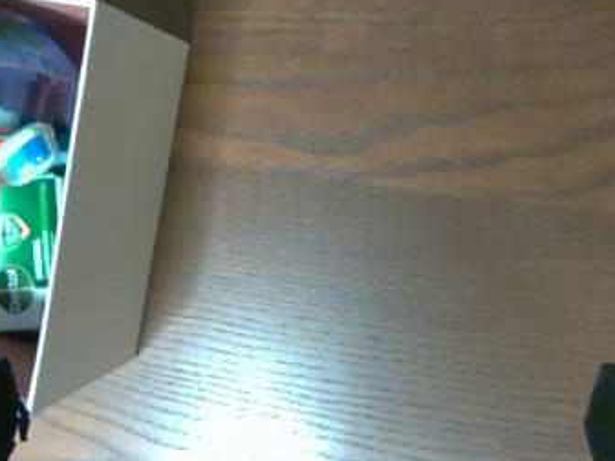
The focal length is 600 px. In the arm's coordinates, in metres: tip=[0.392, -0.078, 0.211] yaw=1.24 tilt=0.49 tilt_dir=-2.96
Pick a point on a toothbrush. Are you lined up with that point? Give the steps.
Toothbrush: at (26, 156)
Where the gripper would land: (403, 258)
Error right in the image ≈ -0.191 m
Error up in the image ≈ 0.051 m
Image right, in the arm's axes = (cos(yaw), sin(yaw)) = (cos(1.24), sin(1.24)) = (0.325, 0.946)
Image up, in the arm's axes = (-sin(yaw), cos(yaw)) = (-0.946, 0.325)
Move = error right × image right + error up × image up = -0.191 × (0.325, 0.946) + 0.051 × (-0.946, 0.325) = (-0.110, -0.164) m
Goal = tip + move = (0.392, -0.078) + (-0.110, -0.164) = (0.282, -0.242) m
Distance to move = √((-0.110)² + (-0.164)²) = 0.197 m
Lined up (within 0.02 m)? 0.197 ≥ 0.02, so no
